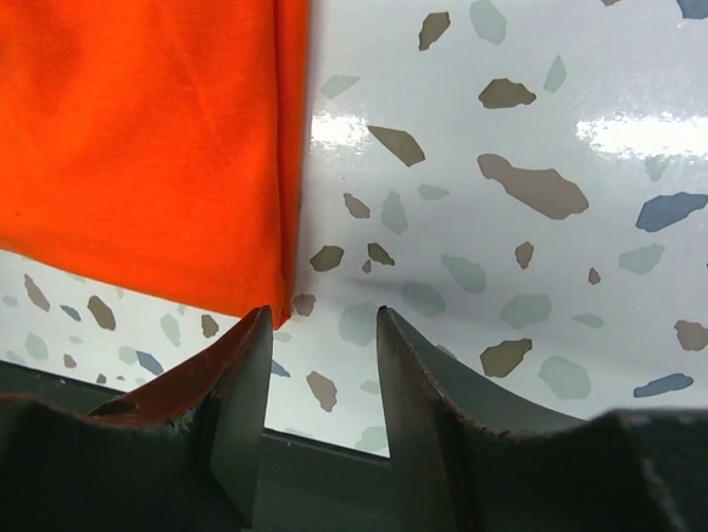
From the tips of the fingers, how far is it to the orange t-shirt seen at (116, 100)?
~9.3 cm
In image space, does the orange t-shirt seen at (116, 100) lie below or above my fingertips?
above
